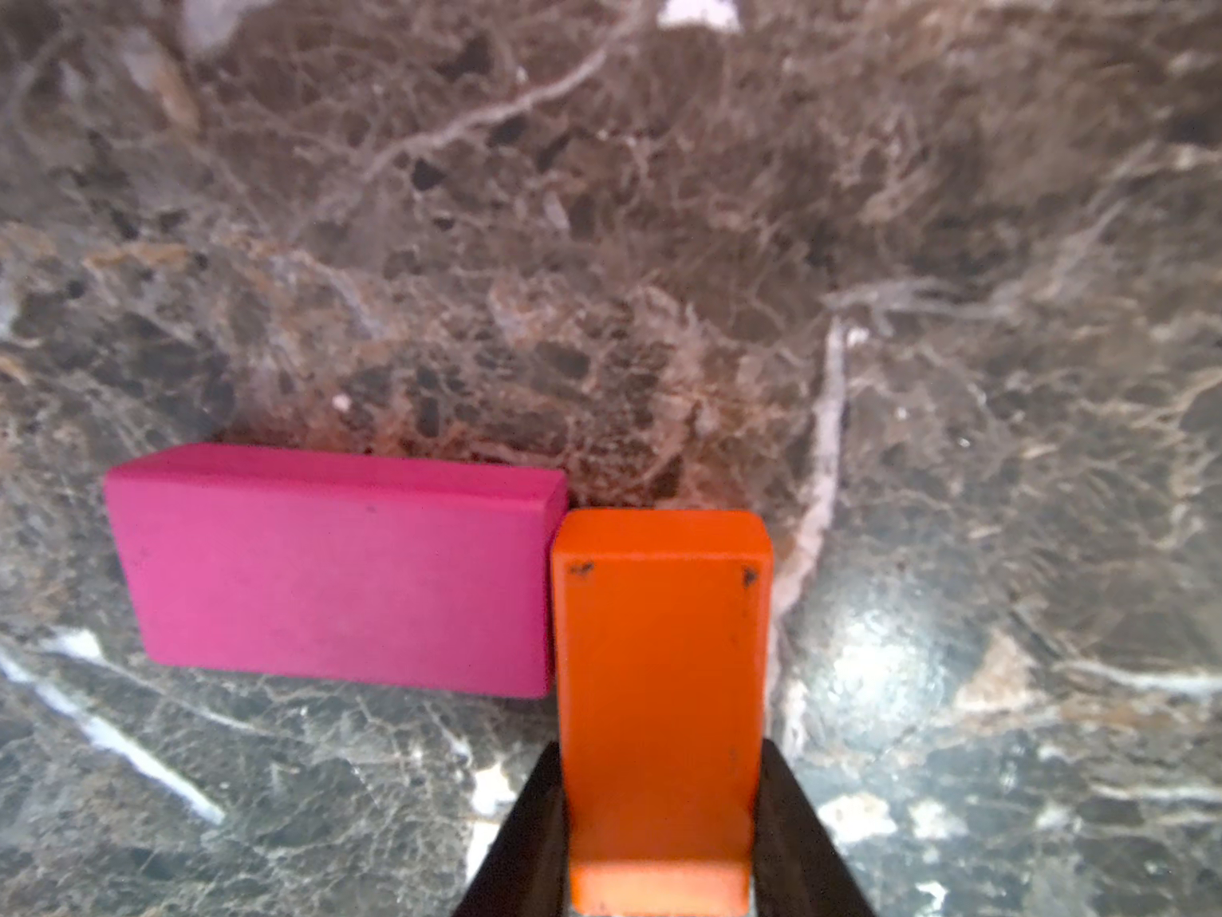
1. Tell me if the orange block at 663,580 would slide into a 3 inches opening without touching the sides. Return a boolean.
True
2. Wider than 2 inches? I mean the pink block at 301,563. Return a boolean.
False
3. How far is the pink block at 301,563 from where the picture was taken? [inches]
3 inches.
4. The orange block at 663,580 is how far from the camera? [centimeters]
7 centimeters or so.
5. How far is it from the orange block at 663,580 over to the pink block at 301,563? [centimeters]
They're about 5 centimeters apart.
